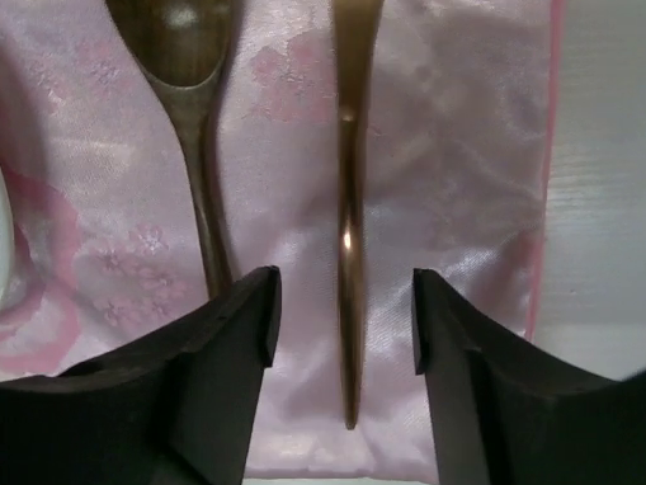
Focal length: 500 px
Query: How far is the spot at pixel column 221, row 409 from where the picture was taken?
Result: approximately 9.9 cm
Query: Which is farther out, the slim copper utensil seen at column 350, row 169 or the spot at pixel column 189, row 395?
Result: the slim copper utensil seen at column 350, row 169
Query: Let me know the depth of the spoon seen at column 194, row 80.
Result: approximately 13.8 cm
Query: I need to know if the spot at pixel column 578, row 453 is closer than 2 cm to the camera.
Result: no
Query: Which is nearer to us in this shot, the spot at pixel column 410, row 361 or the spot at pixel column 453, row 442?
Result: the spot at pixel column 453, row 442
